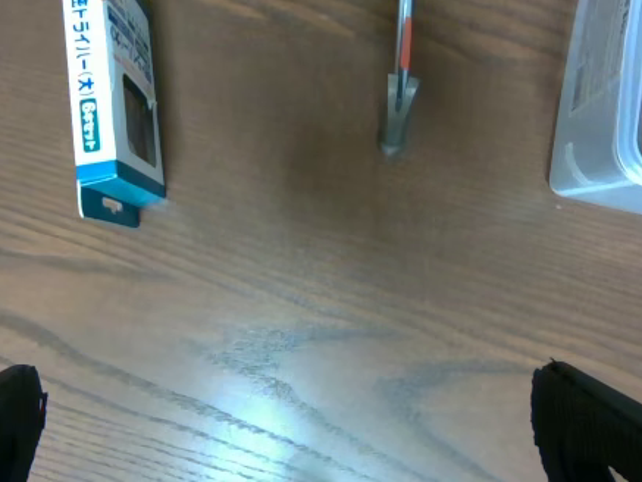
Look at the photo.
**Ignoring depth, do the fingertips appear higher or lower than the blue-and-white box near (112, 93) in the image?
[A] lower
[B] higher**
A

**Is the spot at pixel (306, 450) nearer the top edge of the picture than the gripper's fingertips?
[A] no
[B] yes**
A

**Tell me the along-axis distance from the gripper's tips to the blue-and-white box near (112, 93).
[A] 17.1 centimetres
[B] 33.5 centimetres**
A

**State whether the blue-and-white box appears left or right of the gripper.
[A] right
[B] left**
B

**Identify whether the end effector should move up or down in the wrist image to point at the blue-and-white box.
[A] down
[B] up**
B

